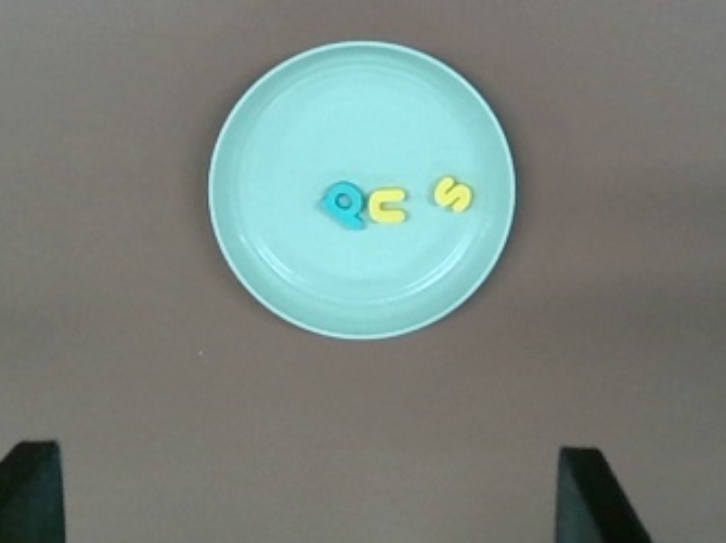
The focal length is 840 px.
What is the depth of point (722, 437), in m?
0.601
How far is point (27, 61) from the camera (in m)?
0.556
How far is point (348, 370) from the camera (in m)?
0.595
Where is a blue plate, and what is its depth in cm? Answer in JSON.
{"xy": [355, 122], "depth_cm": 55.6}
